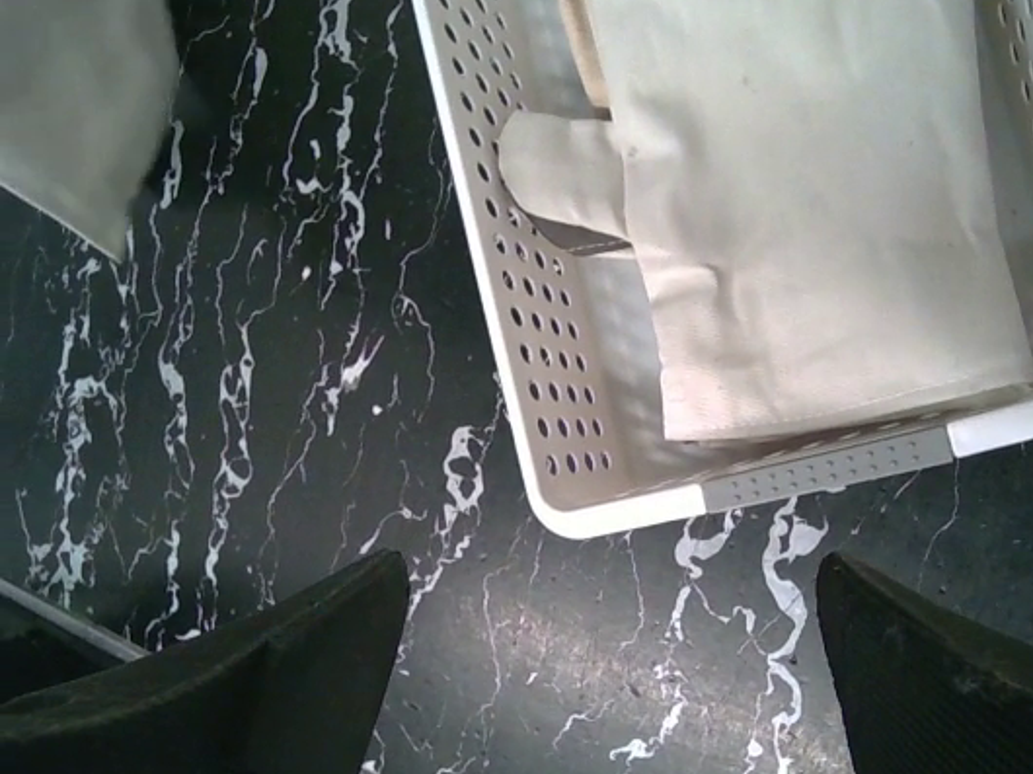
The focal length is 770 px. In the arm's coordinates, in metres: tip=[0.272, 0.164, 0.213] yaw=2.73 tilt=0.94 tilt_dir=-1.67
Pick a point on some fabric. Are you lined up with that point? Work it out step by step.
Fabric: pixel (790, 151)
Where the gripper would land if lowered vertically: (795, 515)
Error right in the picture ≈ 0.009 m
Error up in the picture ≈ 0.135 m
Picture right, in the arm's axes = (cos(yaw), sin(yaw)) = (cos(2.73), sin(2.73)) = (-0.916, 0.400)
Picture up, in the arm's axes = (-sin(yaw), cos(yaw)) = (-0.400, -0.916)
Move = error right · picture right + error up · picture up = 0.009 · (-0.916, 0.400) + 0.135 · (-0.400, -0.916) = (-0.062, -0.120) m
Goal = tip + move = (0.272, 0.164) + (-0.062, -0.120) = (0.210, 0.044) m
Length of the move = √((-0.062)² + (-0.120)²) = 0.135 m
Lined up (within 0.02 m)? 0.135 ≥ 0.02, so no
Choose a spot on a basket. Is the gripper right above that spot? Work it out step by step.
Basket: pixel (570, 316)
Where the gripper would land if lowered vertically: (795, 515)
Error right in the picture ≈ -0.091 m
Error up in the picture ≈ 0.087 m
Picture right, in the arm's axes = (cos(yaw), sin(yaw)) = (cos(2.73), sin(2.73)) = (-0.916, 0.400)
Picture up, in the arm's axes = (-sin(yaw), cos(yaw)) = (-0.400, -0.916)
Move = error right · picture right + error up · picture up = -0.091 · (-0.916, 0.400) + 0.087 · (-0.400, -0.916) = (0.049, -0.116) m
Goal = tip + move = (0.272, 0.164) + (0.049, -0.116) = (0.321, 0.048) m
Length of the move = √(0.049² + (-0.116)²) = 0.126 m
Lined up (within 0.02 m)? 0.126 ≥ 0.02, so no
